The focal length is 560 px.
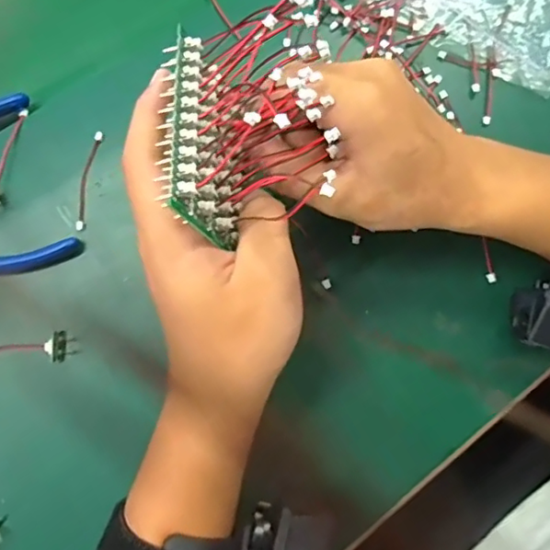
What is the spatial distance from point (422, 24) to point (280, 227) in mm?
189

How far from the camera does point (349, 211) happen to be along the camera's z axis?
25.5cm

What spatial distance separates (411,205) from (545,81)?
15.5cm

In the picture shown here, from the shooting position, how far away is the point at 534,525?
0.441 m

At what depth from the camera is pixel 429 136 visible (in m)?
0.239

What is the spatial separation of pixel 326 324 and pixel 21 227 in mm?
177

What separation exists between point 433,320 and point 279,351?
0.113 m

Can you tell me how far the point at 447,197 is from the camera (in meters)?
0.250

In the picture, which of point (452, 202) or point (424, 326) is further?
point (424, 326)

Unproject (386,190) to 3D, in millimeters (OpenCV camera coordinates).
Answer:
(51, -39, 244)

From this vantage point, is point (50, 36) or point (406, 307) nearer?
point (406, 307)

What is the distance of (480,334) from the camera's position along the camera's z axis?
312mm

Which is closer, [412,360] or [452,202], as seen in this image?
[452,202]

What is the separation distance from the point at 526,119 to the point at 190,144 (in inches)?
8.93

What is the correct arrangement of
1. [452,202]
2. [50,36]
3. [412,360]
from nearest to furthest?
[452,202], [412,360], [50,36]

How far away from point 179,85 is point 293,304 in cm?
10.2

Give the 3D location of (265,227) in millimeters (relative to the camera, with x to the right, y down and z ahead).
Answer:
(-3, -22, 235)

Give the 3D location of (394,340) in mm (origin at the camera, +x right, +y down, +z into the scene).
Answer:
(67, 33, 313)

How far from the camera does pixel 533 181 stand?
253mm

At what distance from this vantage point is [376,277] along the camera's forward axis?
316mm

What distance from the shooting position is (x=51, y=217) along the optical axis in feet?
1.051

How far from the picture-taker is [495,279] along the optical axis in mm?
314

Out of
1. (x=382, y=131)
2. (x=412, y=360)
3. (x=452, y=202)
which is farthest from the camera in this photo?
(x=412, y=360)
